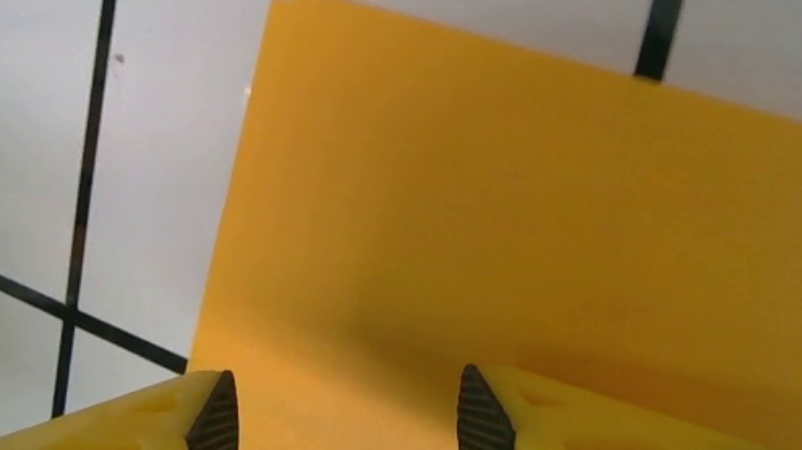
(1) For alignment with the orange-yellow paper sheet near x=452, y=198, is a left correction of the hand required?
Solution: no
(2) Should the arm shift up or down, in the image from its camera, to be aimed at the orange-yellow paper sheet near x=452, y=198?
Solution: up
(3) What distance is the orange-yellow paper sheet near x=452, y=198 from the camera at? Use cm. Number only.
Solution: 10
